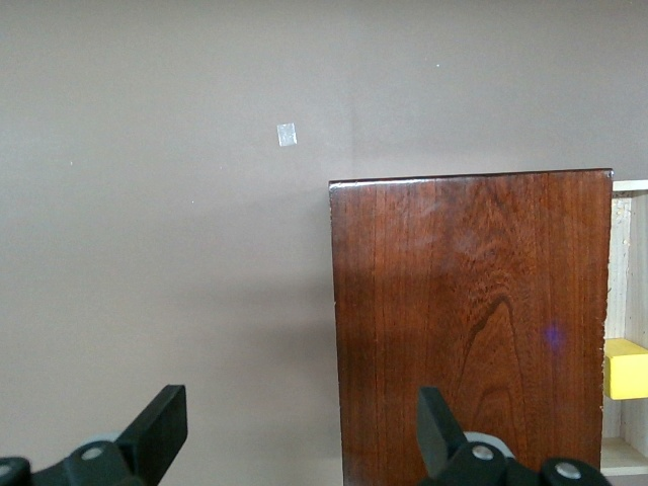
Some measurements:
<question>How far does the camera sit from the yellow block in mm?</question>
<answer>414</answer>
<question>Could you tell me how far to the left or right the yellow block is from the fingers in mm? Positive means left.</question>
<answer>-328</answer>
